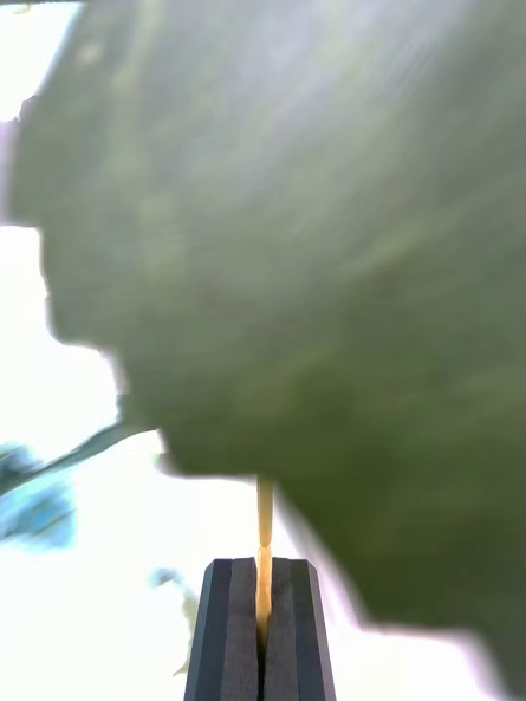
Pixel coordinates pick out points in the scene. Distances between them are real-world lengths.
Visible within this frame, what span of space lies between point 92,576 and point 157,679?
68 millimetres

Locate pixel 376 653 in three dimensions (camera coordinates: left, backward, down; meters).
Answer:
(-0.070, -0.288, 0.188)

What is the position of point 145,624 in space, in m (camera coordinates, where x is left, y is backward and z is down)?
(0.069, -0.275, 0.162)

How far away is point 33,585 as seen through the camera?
0.275 m

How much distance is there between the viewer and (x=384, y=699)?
277mm

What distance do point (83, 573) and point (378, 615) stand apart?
18.7 cm

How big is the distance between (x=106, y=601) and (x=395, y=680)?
0.594ft

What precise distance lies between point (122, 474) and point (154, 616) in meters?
0.088

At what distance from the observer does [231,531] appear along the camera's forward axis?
12.01 inches

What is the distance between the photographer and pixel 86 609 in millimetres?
274

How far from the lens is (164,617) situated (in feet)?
0.912

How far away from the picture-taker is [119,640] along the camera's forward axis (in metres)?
0.270

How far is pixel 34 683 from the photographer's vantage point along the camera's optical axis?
9.99 inches

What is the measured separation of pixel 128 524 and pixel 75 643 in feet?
0.224

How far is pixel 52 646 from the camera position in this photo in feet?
0.862

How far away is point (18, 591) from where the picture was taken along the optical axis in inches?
10.71

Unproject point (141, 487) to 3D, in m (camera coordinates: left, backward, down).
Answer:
(0.081, -0.311, 0.092)
